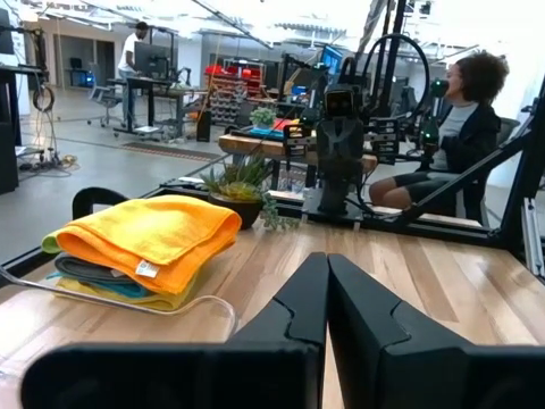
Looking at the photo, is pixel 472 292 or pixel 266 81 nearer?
pixel 472 292

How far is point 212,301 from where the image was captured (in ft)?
1.52

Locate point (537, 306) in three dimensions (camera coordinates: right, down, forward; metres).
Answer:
(0.396, 0.152, 0.516)

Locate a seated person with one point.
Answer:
(461,125)

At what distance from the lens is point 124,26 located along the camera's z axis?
5.43 meters

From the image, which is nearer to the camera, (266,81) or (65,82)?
(266,81)

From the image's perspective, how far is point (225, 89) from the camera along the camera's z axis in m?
5.29

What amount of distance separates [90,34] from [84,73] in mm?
551

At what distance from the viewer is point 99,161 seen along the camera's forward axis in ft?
15.31

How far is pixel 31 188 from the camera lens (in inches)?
141.38

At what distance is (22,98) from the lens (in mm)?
4692

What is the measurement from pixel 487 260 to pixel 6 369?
2.379 ft

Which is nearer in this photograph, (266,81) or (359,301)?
(359,301)

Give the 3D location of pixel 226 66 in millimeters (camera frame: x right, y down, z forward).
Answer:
(-623, -1902, 5134)

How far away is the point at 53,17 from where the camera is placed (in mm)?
5072

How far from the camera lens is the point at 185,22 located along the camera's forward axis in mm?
5193

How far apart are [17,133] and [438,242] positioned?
484.1 centimetres

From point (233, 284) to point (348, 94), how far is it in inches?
15.63
